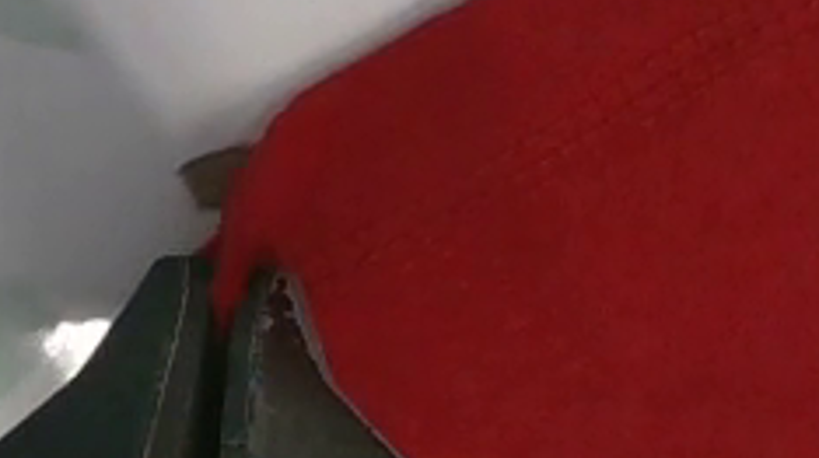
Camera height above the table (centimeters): 13.5
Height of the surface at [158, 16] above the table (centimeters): 0.0
